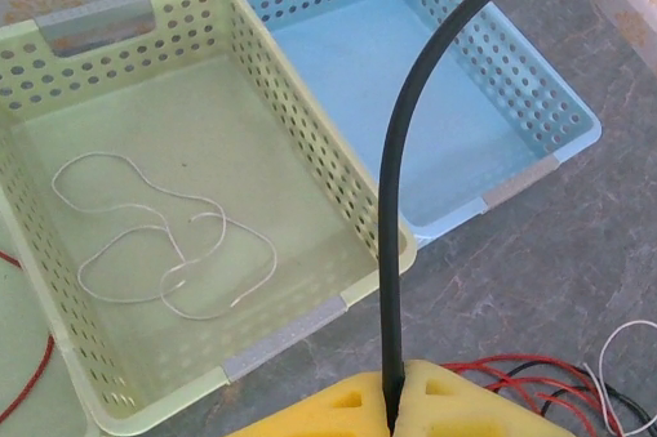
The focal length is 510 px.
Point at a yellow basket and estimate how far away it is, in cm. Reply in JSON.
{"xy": [198, 97], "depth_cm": 45.3}
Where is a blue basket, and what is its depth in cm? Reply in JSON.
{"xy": [353, 3], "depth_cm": 54.3}
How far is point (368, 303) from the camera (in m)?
0.406
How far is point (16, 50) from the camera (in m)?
0.361
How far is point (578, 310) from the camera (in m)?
0.442
